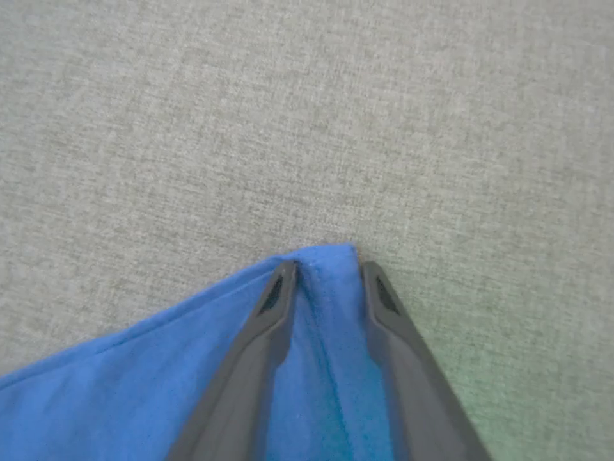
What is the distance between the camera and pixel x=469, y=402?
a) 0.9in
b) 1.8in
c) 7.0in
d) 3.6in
d
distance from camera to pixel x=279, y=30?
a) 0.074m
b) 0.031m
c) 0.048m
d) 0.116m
d
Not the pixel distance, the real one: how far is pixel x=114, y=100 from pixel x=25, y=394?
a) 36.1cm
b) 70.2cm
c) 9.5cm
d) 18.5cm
c
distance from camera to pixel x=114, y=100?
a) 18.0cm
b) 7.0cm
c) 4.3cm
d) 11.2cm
d
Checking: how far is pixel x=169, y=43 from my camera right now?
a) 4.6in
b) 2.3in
a
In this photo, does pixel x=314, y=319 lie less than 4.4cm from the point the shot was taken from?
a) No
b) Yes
a
